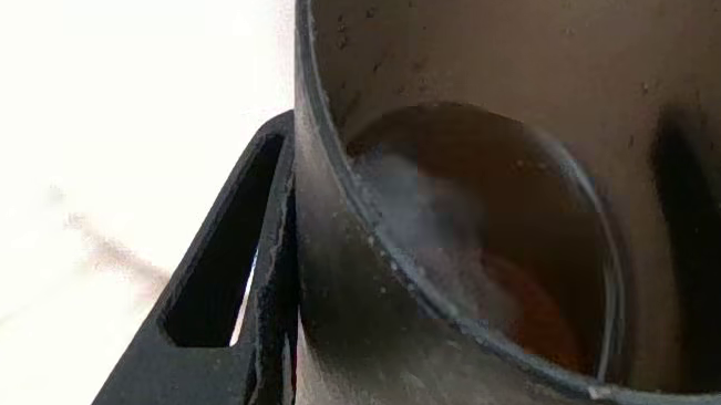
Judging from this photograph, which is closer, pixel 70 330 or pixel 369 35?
pixel 369 35

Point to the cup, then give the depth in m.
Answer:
(595,118), 0.107 m

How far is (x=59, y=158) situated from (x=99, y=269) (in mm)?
60

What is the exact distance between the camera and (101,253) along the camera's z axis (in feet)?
0.945

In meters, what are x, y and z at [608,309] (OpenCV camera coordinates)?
(0.038, 0.016, 0.109)

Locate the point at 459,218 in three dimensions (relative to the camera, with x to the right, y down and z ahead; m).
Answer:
(0.017, 0.003, 0.122)

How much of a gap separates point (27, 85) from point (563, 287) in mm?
296

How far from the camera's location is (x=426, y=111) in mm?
118

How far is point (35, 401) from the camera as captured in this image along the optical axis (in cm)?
25.5

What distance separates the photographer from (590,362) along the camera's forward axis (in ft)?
0.362

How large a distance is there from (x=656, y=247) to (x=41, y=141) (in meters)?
0.283

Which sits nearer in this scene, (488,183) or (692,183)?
(692,183)

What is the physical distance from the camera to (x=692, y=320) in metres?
0.091

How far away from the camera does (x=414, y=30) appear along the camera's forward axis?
10.4 cm

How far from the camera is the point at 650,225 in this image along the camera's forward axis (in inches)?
4.00

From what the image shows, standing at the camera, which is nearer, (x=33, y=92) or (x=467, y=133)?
(x=467, y=133)

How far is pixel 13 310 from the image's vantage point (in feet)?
0.895

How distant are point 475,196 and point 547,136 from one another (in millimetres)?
16
